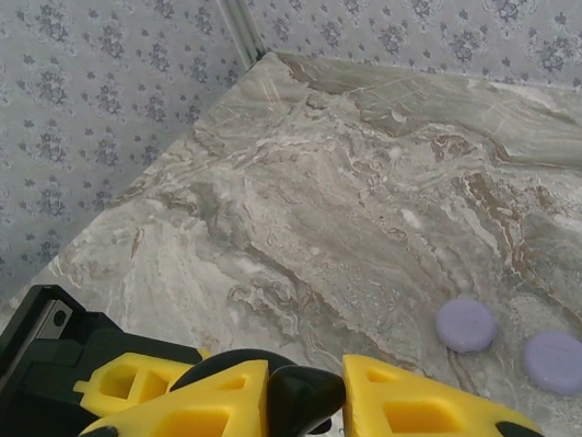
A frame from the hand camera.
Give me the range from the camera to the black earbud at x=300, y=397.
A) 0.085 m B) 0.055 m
A) 0.085 m
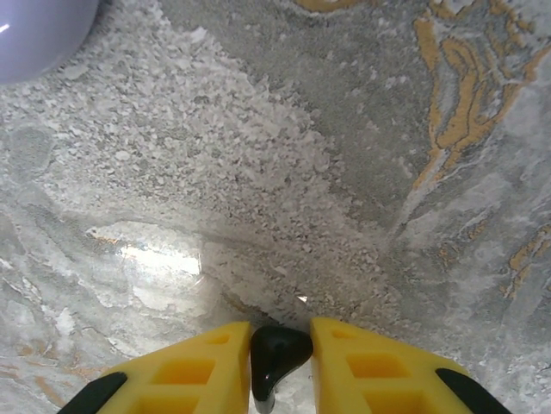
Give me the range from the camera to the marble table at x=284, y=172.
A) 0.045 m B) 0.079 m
B) 0.079 m
